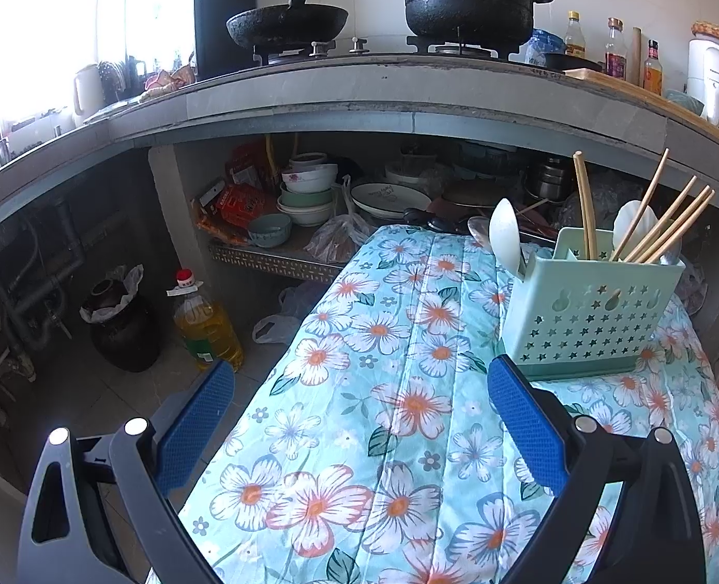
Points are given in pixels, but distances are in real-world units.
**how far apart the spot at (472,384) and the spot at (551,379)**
approximately 84mm

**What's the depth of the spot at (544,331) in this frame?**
approximately 246mm

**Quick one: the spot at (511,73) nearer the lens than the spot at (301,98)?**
yes

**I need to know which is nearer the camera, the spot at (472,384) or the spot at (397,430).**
the spot at (397,430)

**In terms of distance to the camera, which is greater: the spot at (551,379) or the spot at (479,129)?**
the spot at (479,129)

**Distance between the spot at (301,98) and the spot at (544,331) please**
approximately 430mm

